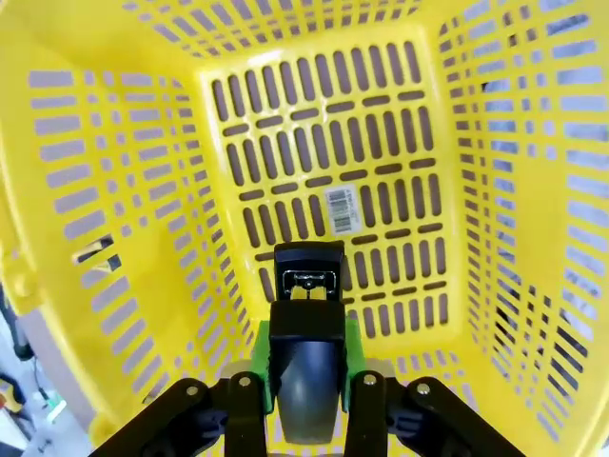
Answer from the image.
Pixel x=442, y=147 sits 246 millimetres from the camera.
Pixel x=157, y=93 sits 200 millimetres from the camera.
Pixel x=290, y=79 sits 245 millimetres from the camera.
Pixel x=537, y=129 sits 140 millimetres from the camera.
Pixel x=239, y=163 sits 267 millimetres from the camera.
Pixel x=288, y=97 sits 249 millimetres from the camera.
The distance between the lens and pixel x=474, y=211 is 235 millimetres.
